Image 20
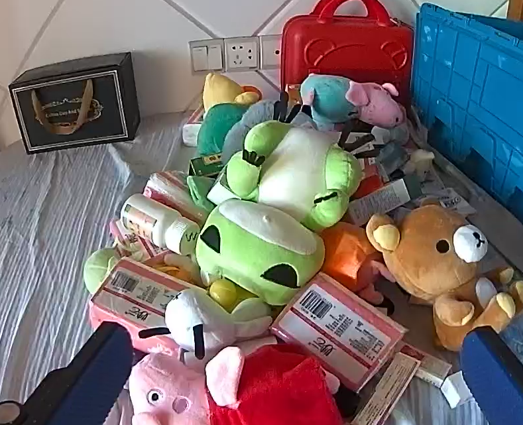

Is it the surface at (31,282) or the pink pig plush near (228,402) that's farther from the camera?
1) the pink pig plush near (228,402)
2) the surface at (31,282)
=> 2
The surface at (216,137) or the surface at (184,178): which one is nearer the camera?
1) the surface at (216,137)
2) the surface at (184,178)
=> 2
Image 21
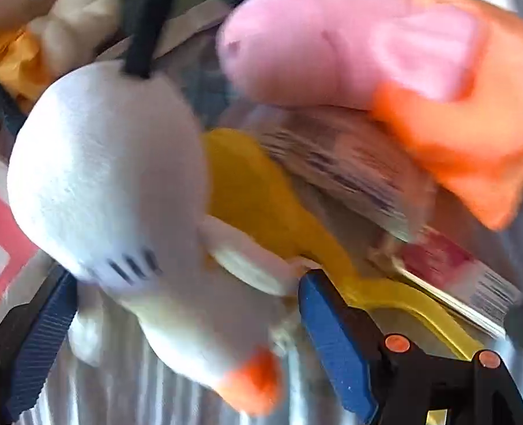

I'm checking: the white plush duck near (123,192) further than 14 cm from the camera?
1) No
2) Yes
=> 1
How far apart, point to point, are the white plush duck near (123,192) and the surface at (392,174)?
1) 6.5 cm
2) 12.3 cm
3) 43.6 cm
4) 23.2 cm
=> 2
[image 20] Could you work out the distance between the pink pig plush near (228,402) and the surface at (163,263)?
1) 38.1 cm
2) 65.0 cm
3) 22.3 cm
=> 3
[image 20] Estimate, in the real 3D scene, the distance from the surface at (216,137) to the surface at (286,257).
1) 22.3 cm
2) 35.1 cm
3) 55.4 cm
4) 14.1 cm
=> 2
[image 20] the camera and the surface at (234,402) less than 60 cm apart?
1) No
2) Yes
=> 2
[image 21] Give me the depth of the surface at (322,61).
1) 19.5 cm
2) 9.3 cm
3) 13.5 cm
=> 3
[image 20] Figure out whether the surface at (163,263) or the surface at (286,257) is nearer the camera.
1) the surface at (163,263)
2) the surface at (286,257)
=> 2
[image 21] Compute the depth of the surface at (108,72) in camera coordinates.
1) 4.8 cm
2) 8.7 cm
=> 2
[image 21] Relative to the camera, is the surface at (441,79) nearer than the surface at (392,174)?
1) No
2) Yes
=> 2
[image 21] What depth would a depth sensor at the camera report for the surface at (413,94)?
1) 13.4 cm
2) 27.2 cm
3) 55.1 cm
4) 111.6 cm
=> 1
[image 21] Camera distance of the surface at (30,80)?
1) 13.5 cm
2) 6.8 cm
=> 1
